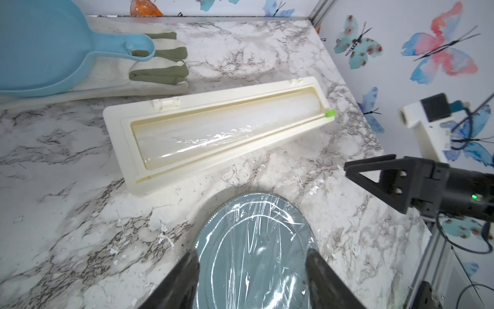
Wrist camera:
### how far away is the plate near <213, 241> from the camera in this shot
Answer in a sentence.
Its depth is about 24.9 cm.

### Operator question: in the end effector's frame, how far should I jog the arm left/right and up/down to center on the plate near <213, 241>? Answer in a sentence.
It's 5.1 cm left and 12.5 cm down in the gripper's frame.

